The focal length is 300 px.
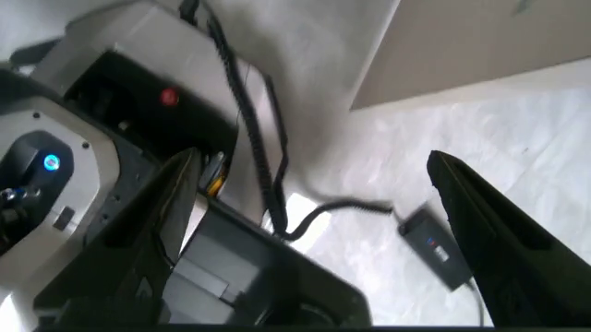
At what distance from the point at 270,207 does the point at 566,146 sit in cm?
74.2

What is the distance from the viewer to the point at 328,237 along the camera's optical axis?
785mm

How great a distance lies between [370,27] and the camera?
69.4cm

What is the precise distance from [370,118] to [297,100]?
180mm

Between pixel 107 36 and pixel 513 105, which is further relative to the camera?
pixel 513 105

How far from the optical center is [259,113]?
0.52 m

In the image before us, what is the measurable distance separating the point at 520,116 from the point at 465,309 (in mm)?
512

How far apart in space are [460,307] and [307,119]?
637 mm

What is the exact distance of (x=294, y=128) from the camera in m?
0.73

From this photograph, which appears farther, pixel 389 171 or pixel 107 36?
pixel 389 171

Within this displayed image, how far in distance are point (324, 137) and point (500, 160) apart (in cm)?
44.0

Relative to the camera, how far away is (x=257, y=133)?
51.4cm

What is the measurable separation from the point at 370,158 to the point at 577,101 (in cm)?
50.6

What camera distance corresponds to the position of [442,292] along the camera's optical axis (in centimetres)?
78.8

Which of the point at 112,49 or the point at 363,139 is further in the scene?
the point at 363,139

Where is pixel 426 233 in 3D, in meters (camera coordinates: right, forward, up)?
(0.326, 0.736, -0.168)

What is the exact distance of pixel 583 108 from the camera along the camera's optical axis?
712 mm

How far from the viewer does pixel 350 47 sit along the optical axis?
70.1cm

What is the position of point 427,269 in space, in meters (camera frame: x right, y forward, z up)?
(0.349, 0.781, -0.273)

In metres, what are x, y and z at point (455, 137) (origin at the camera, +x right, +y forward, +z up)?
(0.397, 0.732, 0.066)

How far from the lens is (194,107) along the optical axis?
1.676 ft
